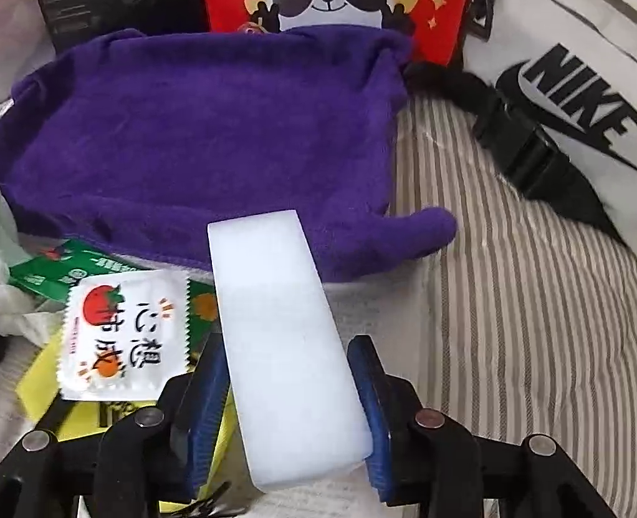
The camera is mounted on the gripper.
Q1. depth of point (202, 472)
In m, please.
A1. 0.069 m

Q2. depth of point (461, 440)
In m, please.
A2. 0.069 m

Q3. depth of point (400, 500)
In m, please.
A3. 0.065 m

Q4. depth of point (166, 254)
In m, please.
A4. 0.199 m

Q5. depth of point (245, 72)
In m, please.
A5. 0.305 m

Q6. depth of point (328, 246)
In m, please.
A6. 0.174 m

